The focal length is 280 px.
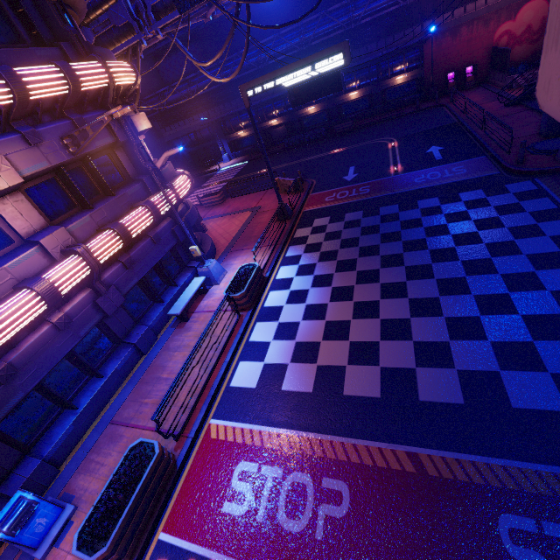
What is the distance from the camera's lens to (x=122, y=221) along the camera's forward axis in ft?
33.6

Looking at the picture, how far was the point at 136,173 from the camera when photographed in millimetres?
12289

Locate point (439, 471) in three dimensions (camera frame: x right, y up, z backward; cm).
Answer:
(321, -385, -563)

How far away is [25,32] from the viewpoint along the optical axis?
9031 mm

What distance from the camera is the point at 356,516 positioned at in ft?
18.0

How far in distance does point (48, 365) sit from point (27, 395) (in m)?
1.15

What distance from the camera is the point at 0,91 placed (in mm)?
7203

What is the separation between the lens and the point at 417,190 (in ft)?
50.2

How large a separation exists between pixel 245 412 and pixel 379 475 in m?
3.79

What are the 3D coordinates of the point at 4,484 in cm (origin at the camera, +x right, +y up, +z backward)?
(-736, -547, -749)

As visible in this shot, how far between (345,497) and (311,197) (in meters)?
17.2

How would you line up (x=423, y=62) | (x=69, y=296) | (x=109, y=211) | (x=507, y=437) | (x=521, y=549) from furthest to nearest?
(x=423, y=62) > (x=109, y=211) > (x=69, y=296) > (x=507, y=437) > (x=521, y=549)

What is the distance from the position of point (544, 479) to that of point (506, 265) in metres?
6.39

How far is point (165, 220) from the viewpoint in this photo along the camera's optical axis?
1323 cm

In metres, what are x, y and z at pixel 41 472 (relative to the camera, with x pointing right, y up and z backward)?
(-6.70, -5.40, -7.87)

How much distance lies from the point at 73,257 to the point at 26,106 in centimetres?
442

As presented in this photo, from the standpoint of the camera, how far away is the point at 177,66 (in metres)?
38.0

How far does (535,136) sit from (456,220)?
892cm

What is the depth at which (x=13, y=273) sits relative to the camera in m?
7.79

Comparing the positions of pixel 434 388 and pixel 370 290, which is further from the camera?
pixel 370 290

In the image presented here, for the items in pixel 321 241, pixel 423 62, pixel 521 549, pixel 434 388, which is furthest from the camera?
pixel 423 62

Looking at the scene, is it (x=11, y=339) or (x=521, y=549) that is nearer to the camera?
(x=521, y=549)

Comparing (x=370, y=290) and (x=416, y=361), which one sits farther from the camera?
(x=370, y=290)
